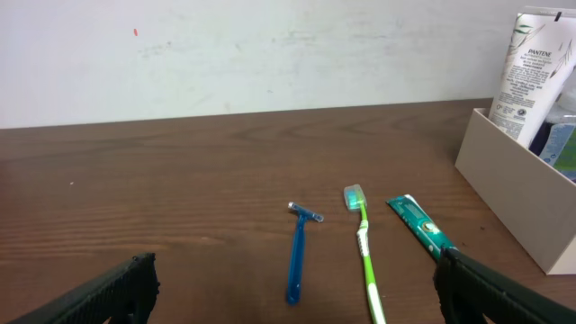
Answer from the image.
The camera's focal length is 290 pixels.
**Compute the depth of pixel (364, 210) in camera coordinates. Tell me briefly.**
Along the camera's viewing axis, pixel (364, 210) is 34.5 centimeters out.

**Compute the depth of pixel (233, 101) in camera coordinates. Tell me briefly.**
Along the camera's viewing axis, pixel (233, 101) is 59.3 centimeters out.

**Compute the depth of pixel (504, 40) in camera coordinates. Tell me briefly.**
Along the camera's viewing axis, pixel (504, 40) is 57.6 centimeters out.

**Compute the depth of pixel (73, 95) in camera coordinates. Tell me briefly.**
Along the camera's viewing axis, pixel (73, 95) is 55.8 centimeters out.

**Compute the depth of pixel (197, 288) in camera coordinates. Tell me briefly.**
Along the camera's viewing axis, pixel (197, 288) is 27.5 centimeters out.

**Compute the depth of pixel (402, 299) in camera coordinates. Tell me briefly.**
Along the camera's viewing axis, pixel (402, 299) is 26.1 centimeters out.

